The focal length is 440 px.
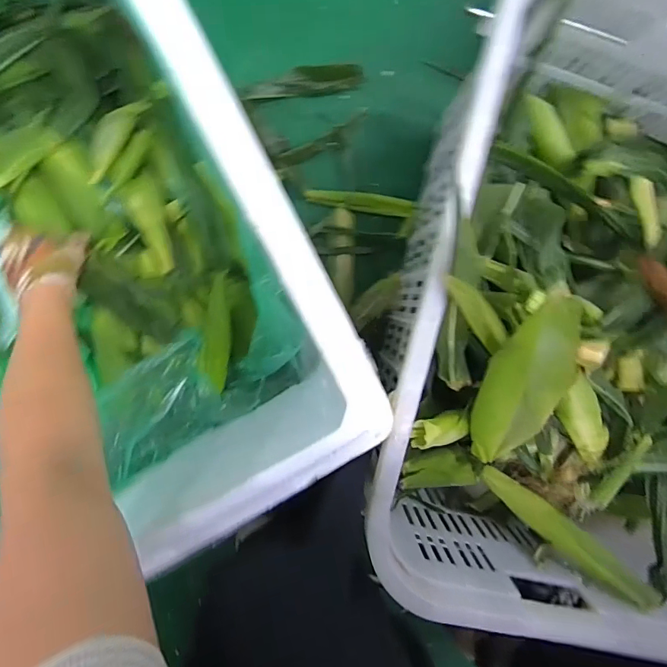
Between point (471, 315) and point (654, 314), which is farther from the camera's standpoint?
point (654, 314)

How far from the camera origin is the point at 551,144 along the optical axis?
0.511m

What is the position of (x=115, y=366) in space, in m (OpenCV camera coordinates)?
(-0.272, 0.040, 0.546)

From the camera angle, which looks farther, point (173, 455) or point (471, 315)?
point (173, 455)

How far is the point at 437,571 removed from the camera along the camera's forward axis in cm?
43.0

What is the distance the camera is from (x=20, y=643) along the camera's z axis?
0.212 metres

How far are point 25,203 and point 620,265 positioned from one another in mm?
654

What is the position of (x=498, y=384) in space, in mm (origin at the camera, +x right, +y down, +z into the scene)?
(150, 46, 403)

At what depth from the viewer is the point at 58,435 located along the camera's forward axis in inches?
12.15

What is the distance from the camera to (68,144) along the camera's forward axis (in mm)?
518

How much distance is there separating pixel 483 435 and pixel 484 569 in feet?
0.452

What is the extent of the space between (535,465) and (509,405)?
0.353ft

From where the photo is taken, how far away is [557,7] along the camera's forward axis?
38.3cm

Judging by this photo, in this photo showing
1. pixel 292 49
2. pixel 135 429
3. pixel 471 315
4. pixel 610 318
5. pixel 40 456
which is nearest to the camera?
pixel 40 456

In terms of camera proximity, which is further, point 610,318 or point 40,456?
point 610,318

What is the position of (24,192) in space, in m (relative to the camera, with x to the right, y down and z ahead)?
(-0.372, -0.170, 0.524)

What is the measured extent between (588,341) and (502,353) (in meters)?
0.096

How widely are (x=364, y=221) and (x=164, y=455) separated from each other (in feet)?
1.351

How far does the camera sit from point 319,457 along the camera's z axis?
1.151 feet

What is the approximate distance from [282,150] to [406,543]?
1.685 feet

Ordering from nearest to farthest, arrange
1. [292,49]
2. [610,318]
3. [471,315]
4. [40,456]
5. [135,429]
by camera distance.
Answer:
[40,456] → [471,315] → [610,318] → [135,429] → [292,49]

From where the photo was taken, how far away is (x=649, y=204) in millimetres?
417

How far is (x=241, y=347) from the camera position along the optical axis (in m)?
0.575
